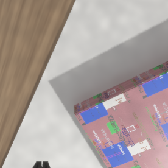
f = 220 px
Question: How far is the point at (149,123) from me, looking through this camera? (Unit: centimeters) Roughly is fine.
Answer: 20 cm

Question: Need depth of the point at (74,5) from the camera. (Unit: centimeters) Roughly is fine.
Answer: 17 cm

Question: Guess how far the point at (115,105) is from the lens. (Unit: centimeters) Roughly is fine.
Answer: 19 cm

Question: From where this photo was taken, how far away is the point at (147,91)? (Unit: centimeters) Roughly is fine.
Answer: 18 cm

Question: When you look at this picture and think about how far things are from the camera, which would you say is nearer, the point at (134,2) or the point at (126,159)?
Answer: the point at (134,2)

Question: Guess how far the point at (165,66) is from the lens. (Unit: centimeters) Roughly is fine.
Answer: 19 cm

